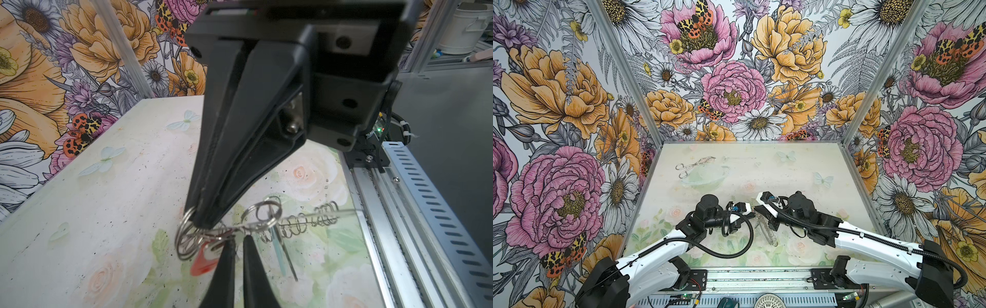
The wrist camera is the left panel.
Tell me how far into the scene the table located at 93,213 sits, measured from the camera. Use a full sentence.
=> The table located at 93,213 has a depth from the camera of 355 mm.
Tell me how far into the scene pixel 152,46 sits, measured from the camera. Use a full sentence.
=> Pixel 152,46 has a depth from the camera of 680 mm.
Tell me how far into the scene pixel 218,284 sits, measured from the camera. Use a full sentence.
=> Pixel 218,284 has a depth from the camera of 64 mm.
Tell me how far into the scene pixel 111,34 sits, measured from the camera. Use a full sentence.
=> Pixel 111,34 has a depth from the camera of 649 mm.
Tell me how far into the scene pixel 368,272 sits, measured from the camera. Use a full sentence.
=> Pixel 368,272 has a depth from the camera of 221 mm.
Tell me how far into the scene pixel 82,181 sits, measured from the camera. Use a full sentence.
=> Pixel 82,181 has a depth from the camera of 430 mm.
